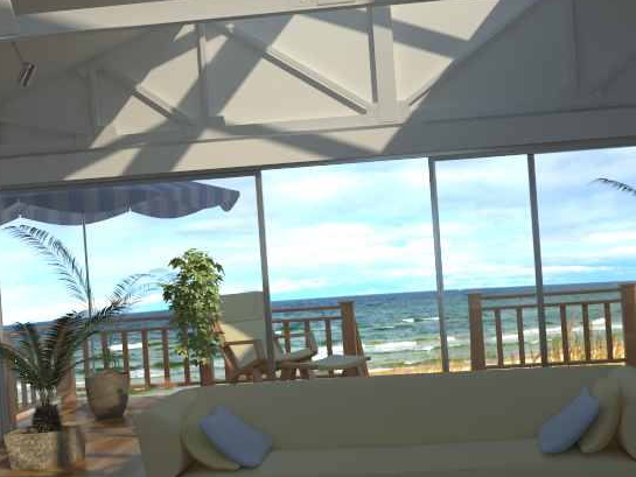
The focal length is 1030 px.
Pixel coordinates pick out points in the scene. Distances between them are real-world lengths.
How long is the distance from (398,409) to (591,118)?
3241 mm

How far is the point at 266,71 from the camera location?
7885 mm

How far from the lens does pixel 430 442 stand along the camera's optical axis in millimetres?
5221

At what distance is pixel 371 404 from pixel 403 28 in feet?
11.4

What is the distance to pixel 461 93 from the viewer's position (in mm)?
7715

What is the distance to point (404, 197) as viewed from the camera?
47.0ft

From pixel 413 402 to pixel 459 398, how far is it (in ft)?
0.76

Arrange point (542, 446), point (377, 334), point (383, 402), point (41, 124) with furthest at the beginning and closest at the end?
point (377, 334) > point (41, 124) > point (383, 402) > point (542, 446)

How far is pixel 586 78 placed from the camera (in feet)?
25.0

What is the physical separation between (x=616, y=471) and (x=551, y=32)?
4.06 metres

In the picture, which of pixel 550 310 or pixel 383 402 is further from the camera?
pixel 550 310

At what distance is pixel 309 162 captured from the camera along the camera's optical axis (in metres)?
7.79

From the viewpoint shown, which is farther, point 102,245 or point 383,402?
point 102,245

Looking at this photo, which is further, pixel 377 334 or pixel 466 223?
pixel 377 334

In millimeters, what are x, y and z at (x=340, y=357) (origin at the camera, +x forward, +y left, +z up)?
(8668, -186, -998)

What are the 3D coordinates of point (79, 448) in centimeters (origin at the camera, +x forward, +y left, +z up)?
(716, 165, -146)

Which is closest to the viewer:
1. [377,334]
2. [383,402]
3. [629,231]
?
[383,402]

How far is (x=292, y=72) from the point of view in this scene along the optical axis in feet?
25.8

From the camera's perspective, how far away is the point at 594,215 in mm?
7576

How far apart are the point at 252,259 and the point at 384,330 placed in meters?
6.67

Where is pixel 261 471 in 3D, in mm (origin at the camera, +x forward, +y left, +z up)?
(4741, 257, -1071)

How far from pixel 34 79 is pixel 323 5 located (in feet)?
15.1

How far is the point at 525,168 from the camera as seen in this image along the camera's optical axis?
300 inches
